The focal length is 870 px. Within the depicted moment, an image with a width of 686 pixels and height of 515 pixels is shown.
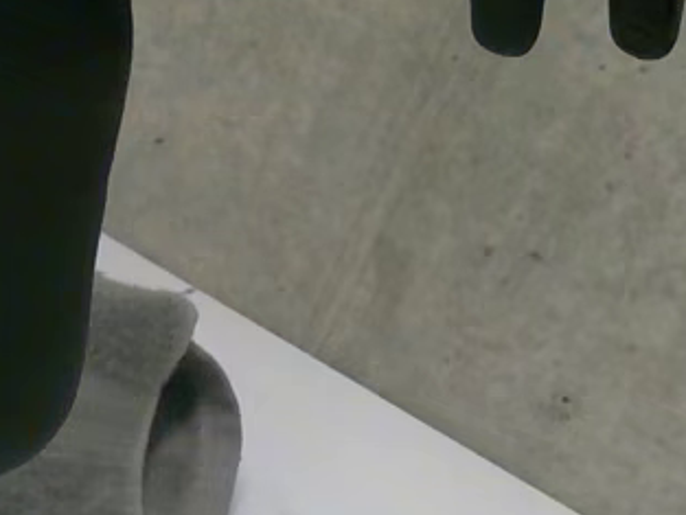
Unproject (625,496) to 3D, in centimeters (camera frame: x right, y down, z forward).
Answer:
(22.9, 19.4, 66.5)

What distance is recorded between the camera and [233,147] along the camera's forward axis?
0.787m

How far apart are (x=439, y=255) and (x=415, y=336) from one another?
0.236 ft

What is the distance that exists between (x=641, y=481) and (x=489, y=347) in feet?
0.541

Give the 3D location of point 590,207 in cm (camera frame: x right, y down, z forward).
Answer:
(19.5, -4.0, 66.8)

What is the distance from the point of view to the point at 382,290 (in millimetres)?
740

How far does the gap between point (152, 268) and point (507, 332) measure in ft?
1.062

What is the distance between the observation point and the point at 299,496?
1.738 feet

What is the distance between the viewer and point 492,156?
27.46 inches

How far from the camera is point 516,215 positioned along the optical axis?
69.1 centimetres

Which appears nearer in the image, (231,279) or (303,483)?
(303,483)

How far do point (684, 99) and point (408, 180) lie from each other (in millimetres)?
228

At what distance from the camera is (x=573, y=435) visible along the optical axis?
26.79 inches

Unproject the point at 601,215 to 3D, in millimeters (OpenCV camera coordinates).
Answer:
(203, -33, 665)

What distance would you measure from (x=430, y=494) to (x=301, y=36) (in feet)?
1.294

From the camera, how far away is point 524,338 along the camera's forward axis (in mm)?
693

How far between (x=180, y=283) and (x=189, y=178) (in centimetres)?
9.3

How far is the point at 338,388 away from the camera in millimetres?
719

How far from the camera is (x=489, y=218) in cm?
70.0
